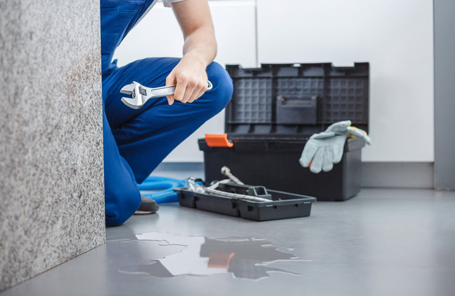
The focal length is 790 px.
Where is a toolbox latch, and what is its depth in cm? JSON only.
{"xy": [218, 140], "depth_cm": 225.0}
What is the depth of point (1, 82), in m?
1.401
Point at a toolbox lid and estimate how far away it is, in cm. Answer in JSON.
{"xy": [297, 99], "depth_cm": 240.6}
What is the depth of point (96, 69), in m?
1.629
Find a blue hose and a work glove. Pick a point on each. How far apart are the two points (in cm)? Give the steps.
Blue hose: pixel (161, 188), depth ≈ 241.8 cm
Work glove: pixel (328, 146), depth ≈ 214.9 cm
Offset in the image plane ≈ 49.7 cm
Depth offset = 241.8 - 214.9 = 26.9 cm
Total distance = √(offset in the image plane² + depth offset²) = √(49.7² + 26.9²) = 56.5 cm
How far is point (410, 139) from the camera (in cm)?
237.5
